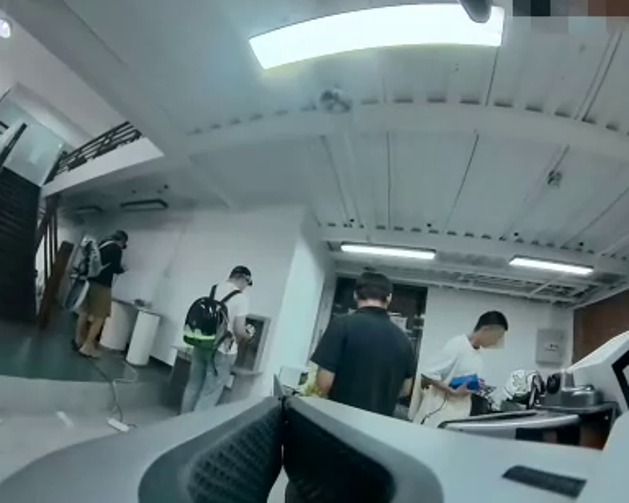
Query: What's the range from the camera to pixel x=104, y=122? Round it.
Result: 456 cm
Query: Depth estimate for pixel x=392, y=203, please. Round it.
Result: 313 cm
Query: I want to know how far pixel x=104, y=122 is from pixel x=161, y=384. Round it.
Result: 639 cm
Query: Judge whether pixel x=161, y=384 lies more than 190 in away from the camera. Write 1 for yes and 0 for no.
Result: 0
